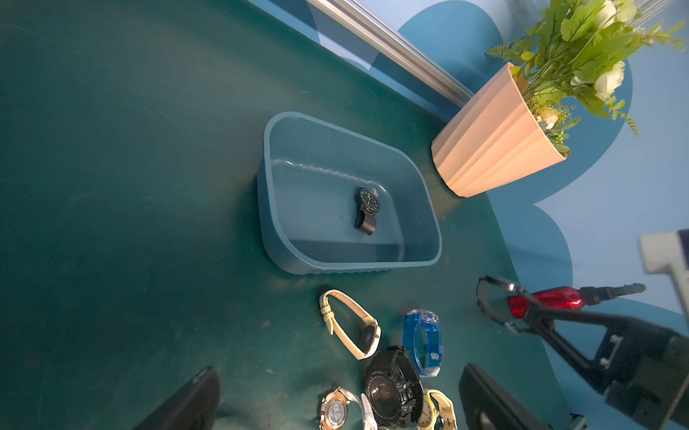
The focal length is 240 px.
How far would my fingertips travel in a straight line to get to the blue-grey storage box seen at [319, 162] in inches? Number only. 10.3
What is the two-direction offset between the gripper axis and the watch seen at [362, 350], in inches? right by 0.9, down by 5.6
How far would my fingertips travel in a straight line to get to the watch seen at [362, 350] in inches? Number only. 7.1
